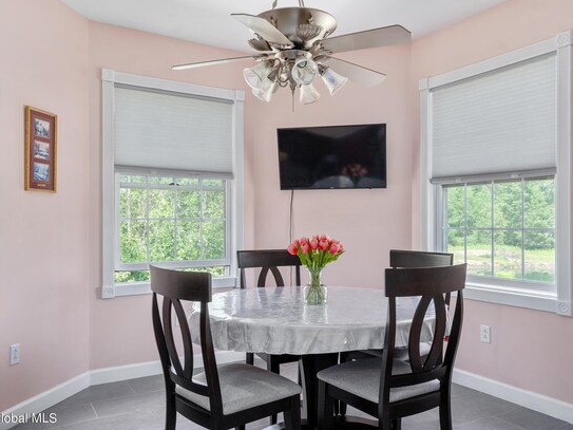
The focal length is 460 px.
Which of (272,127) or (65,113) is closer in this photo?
(65,113)

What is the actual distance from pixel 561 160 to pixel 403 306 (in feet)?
5.08

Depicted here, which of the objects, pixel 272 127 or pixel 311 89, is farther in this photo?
pixel 272 127

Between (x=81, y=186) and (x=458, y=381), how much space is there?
3178 millimetres

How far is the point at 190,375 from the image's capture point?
193cm

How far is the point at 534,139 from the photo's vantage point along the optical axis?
3.03 metres

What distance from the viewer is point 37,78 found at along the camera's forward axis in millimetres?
2986

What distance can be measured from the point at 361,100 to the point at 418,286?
2555 millimetres

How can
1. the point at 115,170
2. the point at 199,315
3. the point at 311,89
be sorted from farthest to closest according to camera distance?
the point at 115,170 → the point at 311,89 → the point at 199,315

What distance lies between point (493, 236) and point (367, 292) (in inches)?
51.3

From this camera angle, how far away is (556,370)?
285 centimetres

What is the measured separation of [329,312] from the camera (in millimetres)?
2075

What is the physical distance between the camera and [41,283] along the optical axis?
9.85 feet

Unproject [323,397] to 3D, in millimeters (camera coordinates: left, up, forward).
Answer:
(-171, -846, 2119)

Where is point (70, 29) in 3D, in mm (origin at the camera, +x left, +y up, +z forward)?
(1558, 1338, 3277)

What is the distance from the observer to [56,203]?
3.14 meters

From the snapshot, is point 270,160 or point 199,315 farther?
point 270,160

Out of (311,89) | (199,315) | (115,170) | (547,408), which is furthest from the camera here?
(115,170)

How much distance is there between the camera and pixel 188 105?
3.83 m

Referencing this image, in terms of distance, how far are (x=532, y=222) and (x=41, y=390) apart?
3467 mm

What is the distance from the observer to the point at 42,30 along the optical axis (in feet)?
9.93

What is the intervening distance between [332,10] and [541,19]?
1392 mm

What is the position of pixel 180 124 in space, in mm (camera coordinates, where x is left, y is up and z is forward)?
(879, 756, 3792)
